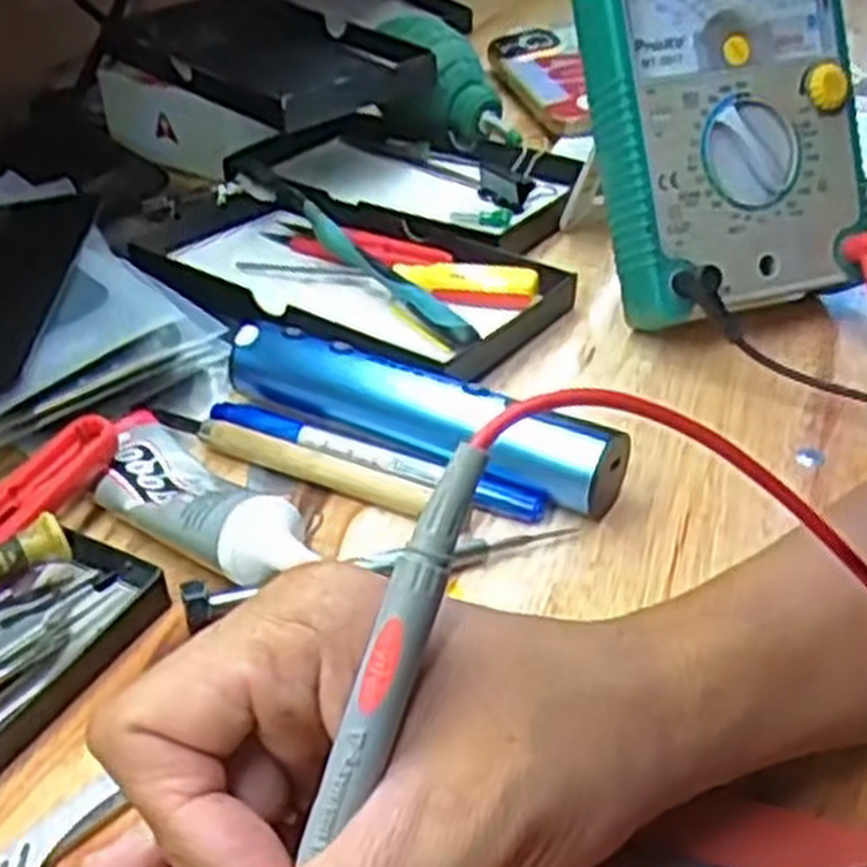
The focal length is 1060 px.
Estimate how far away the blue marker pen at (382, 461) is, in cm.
37.5
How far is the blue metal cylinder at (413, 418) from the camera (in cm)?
37.7
